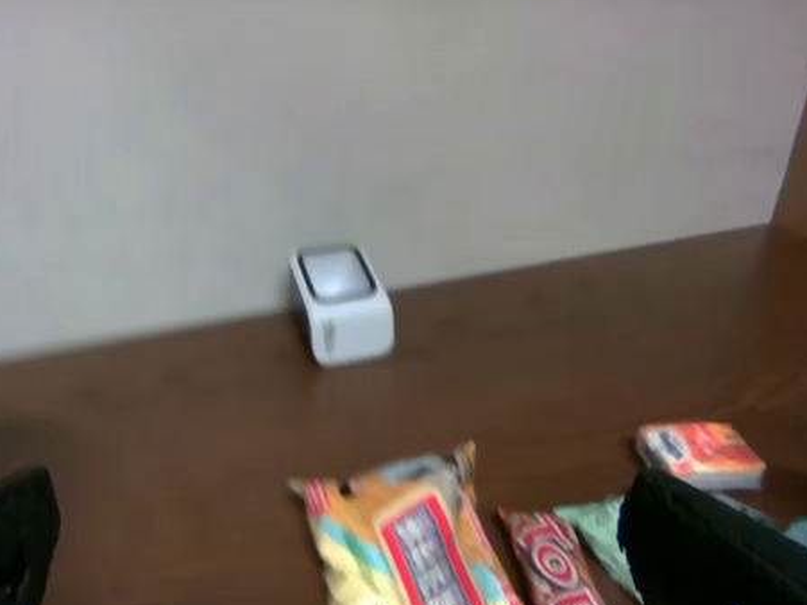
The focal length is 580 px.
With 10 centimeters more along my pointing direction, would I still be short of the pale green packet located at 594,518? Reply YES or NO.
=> YES
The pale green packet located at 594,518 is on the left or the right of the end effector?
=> Looks like right.
